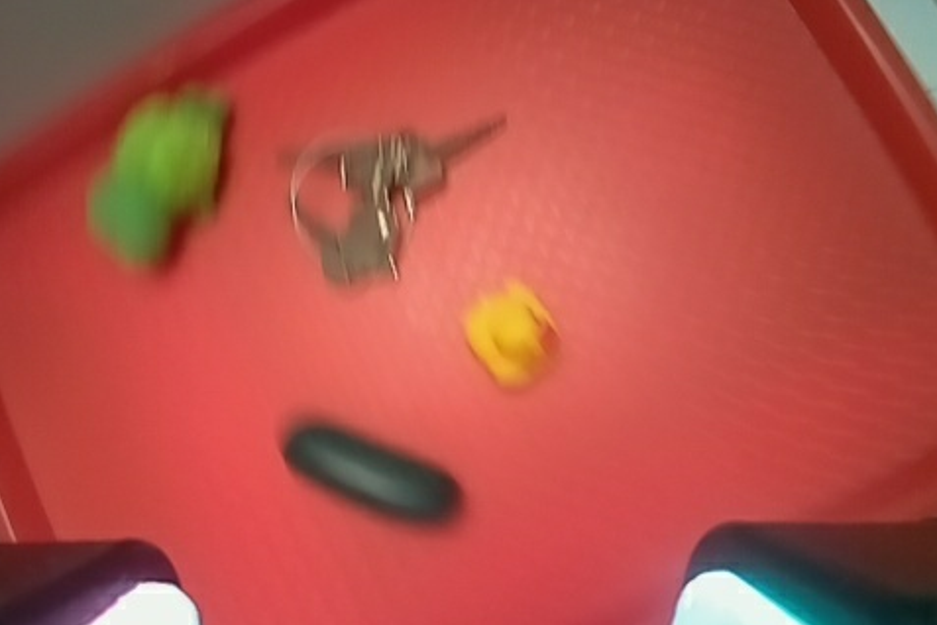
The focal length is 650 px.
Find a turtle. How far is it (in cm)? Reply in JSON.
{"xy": [160, 175], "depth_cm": 26.1}
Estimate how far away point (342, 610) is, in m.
0.253
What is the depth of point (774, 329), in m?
0.233
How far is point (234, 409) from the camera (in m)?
0.265
